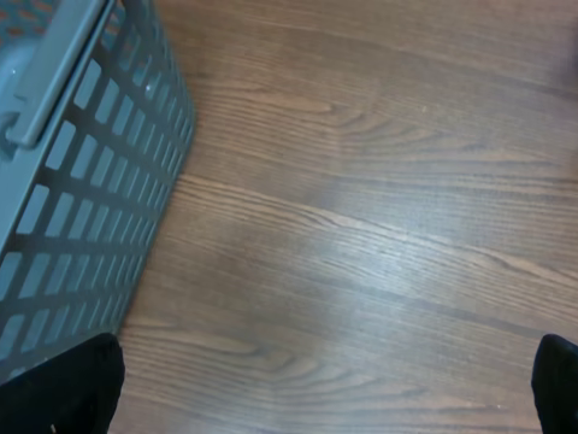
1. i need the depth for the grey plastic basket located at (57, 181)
Roughly 23 centimeters.
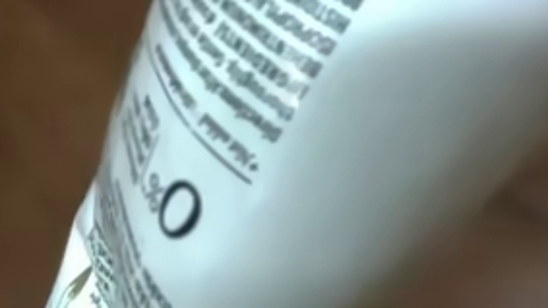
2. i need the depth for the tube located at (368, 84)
Roughly 6 centimeters.
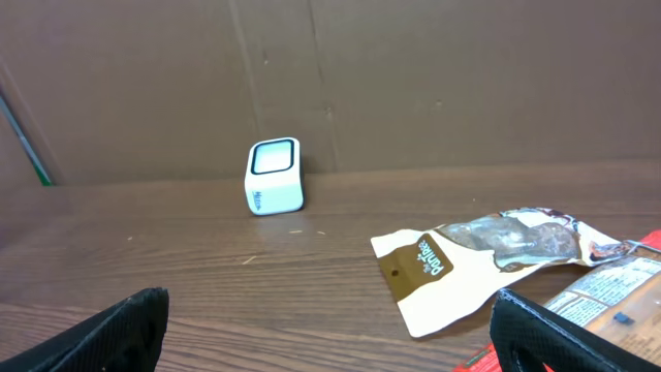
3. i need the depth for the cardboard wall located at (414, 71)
Roughly 56 centimeters.
